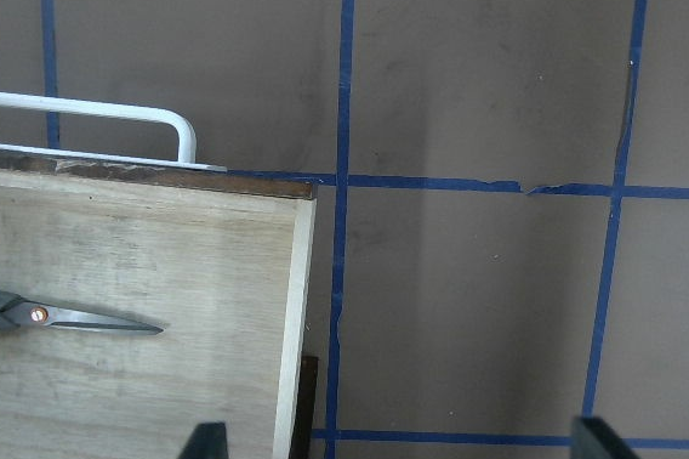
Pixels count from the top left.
The blades at column 84, row 319 lies roughly 0.283m from the fingertips.
